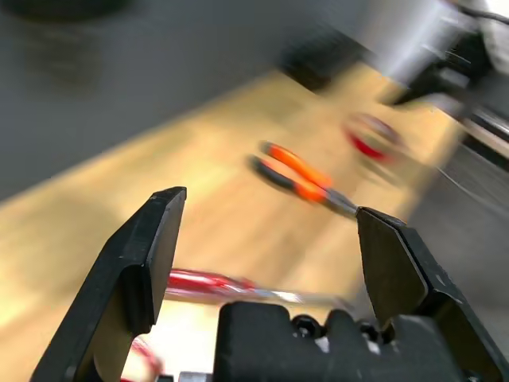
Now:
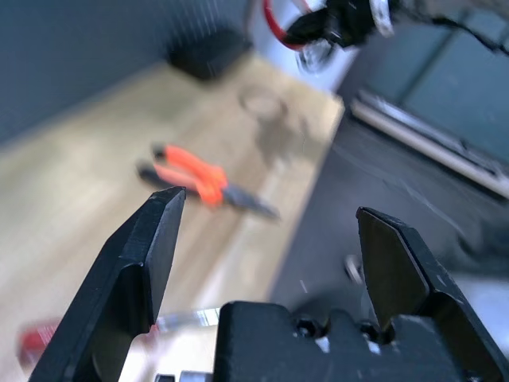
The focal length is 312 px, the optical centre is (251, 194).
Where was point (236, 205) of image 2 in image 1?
[331, 205]
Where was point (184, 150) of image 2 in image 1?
[289, 150]
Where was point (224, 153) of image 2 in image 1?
[325, 158]
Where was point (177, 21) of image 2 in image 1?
[298, 34]
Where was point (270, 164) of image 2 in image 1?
[367, 173]
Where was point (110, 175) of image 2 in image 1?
[227, 163]
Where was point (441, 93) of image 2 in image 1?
out of view
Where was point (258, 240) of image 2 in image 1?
[347, 241]
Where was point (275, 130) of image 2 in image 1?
[376, 142]
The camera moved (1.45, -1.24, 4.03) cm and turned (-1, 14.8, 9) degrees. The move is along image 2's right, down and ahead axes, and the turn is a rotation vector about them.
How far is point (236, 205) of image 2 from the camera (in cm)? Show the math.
Same point in image 1: (331, 205)
Lens distortion: small
With the camera's turn undone = (331, 205) rotated by (1, -14.8, -9) degrees = (249, 193)
Parallax in x = 249 - 236 = 13 px
Pixels from centre = 249 - 251 = -2 px
Depth = (focal length * move right - pixels from centre * move ahead) / parallax = (312 * 1.45 - (-2) * 4.03) / 13 = (452.4 - (-8.06)) / 13 = 460.46 / 13 = 35.4 cm
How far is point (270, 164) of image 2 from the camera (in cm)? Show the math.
Same point in image 1: (367, 173)
Lens distortion: small
With the camera's turn undone = (367, 173) rotated by (1, -14.8, -9) degrees = (277, 158)
Parallax in x = 277 - 270 = 7 px, too small to triangulate
Depth by eye: about 42.1 cm
